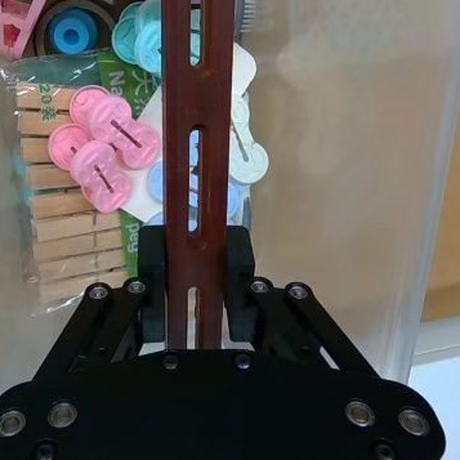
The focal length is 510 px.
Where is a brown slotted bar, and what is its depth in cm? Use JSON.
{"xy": [199, 74], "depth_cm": 14.9}
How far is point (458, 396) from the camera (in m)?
0.40
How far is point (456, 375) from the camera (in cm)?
39.4
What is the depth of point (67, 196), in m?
0.28
